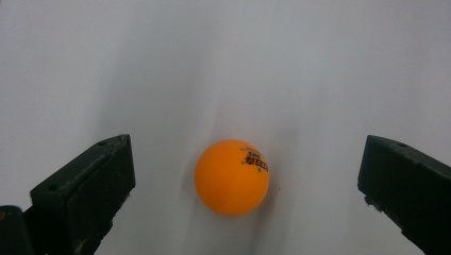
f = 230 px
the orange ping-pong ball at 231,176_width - 0.04 m
